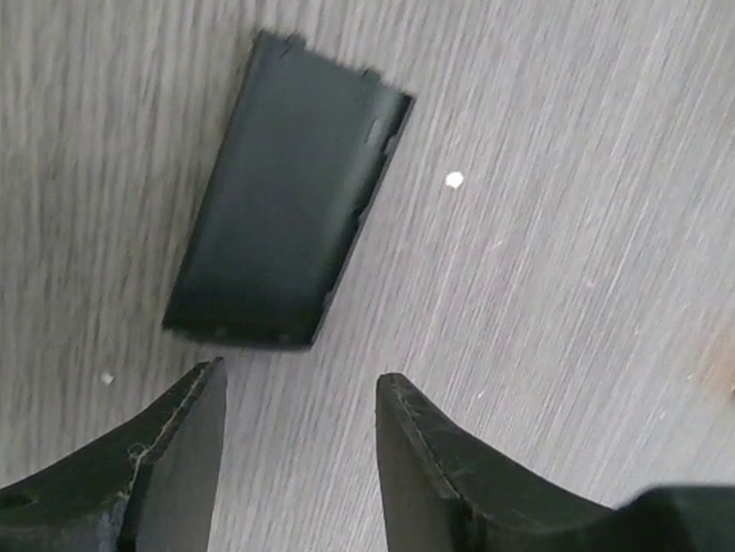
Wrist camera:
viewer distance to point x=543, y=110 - 18.1cm
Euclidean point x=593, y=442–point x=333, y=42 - 21.9cm
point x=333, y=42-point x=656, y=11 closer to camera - point x=333, y=42
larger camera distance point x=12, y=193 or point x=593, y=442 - point x=593, y=442
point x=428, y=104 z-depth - 15.7cm
